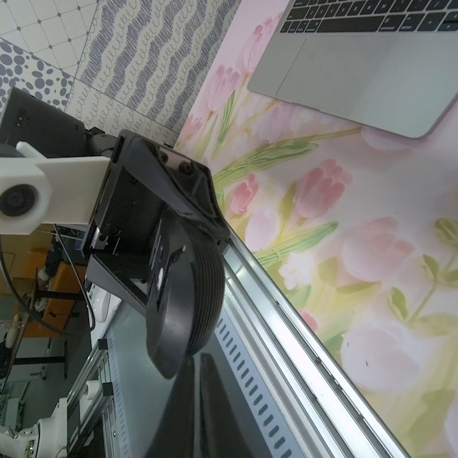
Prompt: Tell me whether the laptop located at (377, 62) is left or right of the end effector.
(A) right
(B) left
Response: (A) right

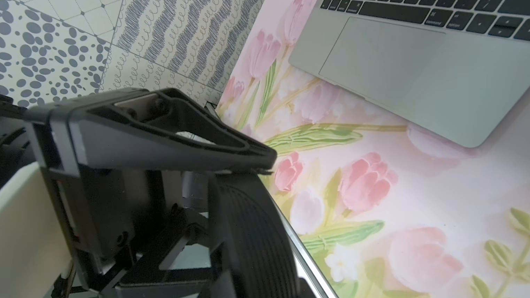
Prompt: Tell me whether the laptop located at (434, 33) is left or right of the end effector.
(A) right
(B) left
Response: (A) right

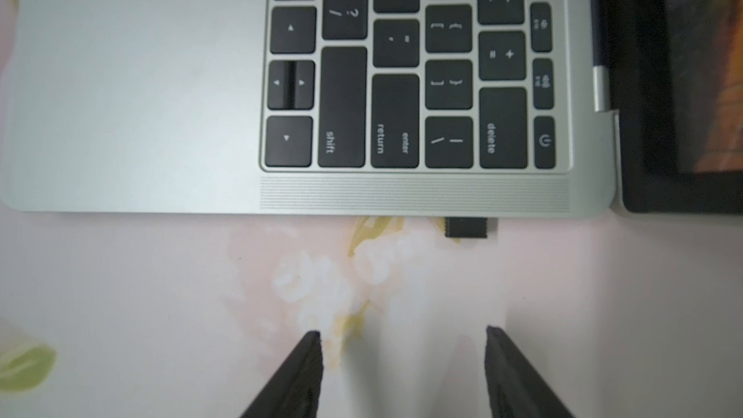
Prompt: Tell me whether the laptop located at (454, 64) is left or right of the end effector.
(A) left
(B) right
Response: (B) right

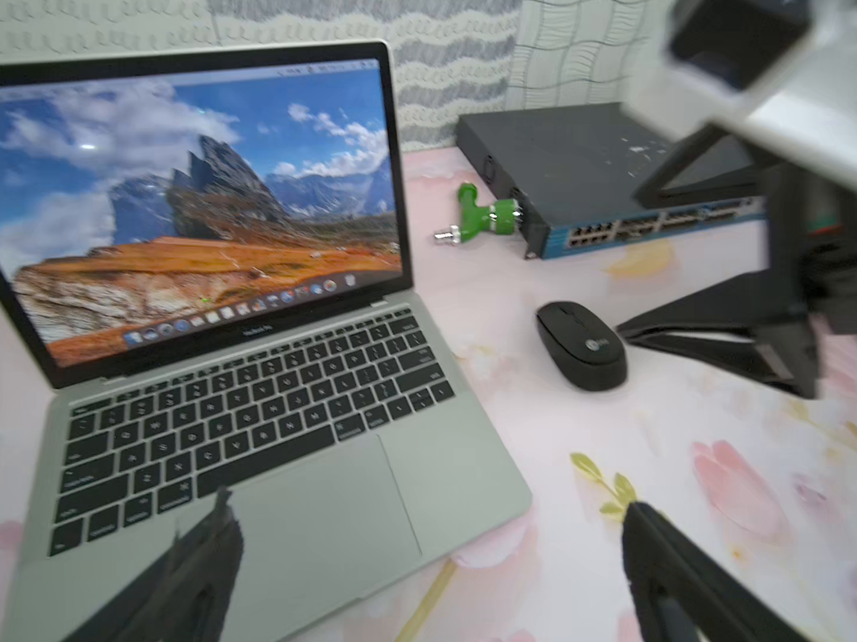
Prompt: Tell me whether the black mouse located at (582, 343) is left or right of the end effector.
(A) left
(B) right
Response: (B) right

